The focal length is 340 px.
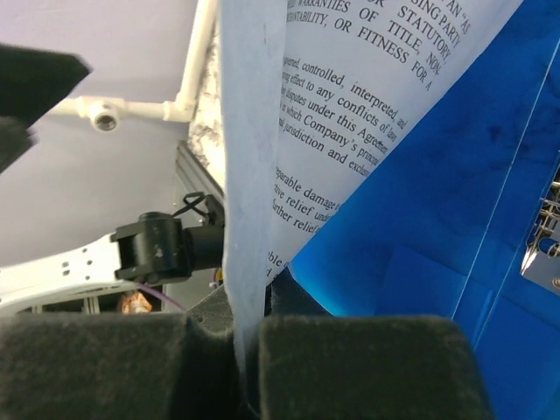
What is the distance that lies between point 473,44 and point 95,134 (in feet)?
2.119

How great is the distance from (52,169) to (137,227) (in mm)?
315

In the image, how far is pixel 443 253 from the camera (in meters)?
0.223

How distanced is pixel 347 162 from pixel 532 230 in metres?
0.134

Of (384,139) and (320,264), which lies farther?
(320,264)

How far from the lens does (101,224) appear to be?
2.326ft

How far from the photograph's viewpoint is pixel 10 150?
13.4cm

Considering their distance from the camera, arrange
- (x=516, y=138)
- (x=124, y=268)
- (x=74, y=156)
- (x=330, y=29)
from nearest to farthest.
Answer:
(x=330, y=29)
(x=516, y=138)
(x=124, y=268)
(x=74, y=156)

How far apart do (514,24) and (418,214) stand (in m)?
0.119

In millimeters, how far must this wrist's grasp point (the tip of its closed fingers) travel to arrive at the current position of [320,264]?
191

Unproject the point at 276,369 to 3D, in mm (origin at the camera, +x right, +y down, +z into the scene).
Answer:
(-1, 14, 30)

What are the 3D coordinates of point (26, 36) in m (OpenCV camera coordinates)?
(-0.374, -0.258, 0.495)

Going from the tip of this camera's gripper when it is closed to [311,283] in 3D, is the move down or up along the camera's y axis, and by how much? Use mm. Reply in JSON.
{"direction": "down", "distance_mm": 53}

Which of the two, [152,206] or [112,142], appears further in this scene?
[152,206]

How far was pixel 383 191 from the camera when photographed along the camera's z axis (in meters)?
0.261

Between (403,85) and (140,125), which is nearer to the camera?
(403,85)

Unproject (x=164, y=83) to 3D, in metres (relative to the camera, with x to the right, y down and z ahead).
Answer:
(-0.217, -0.235, 0.622)

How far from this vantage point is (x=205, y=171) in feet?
1.932

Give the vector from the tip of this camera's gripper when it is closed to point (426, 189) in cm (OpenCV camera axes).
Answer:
(10.2, -3.5, 8.0)

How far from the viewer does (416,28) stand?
4.04 inches

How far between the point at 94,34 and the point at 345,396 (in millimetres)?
659

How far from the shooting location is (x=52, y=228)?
0.664 meters

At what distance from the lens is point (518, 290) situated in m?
0.186

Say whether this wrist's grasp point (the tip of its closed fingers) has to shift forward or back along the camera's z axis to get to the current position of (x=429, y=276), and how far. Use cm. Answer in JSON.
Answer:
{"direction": "forward", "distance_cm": 8.4}

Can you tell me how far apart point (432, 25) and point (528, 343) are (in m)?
0.174

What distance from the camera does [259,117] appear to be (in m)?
0.087

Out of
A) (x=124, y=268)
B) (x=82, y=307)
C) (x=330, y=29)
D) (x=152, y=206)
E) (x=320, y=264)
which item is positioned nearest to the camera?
(x=330, y=29)
